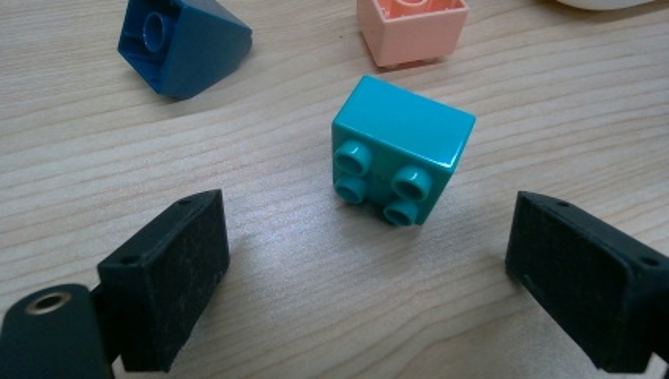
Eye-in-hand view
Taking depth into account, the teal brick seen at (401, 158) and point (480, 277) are 45 millimetres apart.
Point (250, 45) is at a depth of 136 millimetres.
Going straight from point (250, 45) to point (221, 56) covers 14 millimetres.
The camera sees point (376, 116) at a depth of 87 millimetres.
